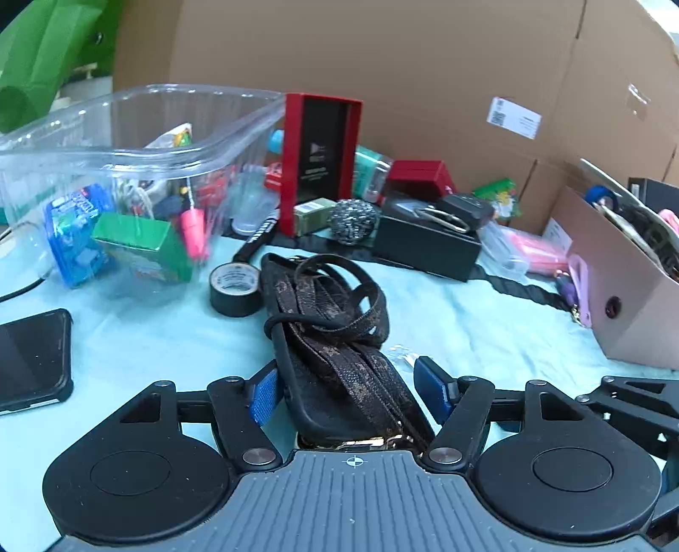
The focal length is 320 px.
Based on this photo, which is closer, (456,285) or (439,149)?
(456,285)

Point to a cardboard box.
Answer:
(628, 297)

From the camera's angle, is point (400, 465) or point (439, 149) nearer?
point (400, 465)

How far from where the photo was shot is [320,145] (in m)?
0.29

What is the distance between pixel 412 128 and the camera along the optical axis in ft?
1.23

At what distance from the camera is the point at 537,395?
0.08 m

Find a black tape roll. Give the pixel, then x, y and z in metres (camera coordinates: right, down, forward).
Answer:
[234,289], at (-0.078, 0.001, 0.202)

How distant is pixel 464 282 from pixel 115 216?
0.30m

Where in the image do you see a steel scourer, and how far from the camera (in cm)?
[355, 221], 29.2 cm

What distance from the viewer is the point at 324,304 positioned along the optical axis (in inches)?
6.61

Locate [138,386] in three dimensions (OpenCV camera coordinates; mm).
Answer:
(-120, 55, 143)

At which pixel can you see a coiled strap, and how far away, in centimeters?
(335, 340), 14.8 centimeters

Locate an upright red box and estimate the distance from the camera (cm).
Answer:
[317, 162], 30.3 cm

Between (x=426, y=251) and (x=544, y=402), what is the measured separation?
0.728 feet

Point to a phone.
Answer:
[30,360]

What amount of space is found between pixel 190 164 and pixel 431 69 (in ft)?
1.12

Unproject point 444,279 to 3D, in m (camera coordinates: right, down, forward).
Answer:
(0.090, -0.008, 0.307)

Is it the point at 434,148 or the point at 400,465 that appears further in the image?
the point at 434,148

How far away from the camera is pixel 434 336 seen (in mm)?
237

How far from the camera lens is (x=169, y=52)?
29.4 centimetres

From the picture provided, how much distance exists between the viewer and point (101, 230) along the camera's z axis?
15.1 centimetres

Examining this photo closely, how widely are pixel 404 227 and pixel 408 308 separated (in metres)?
0.08

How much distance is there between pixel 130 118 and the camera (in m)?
0.28
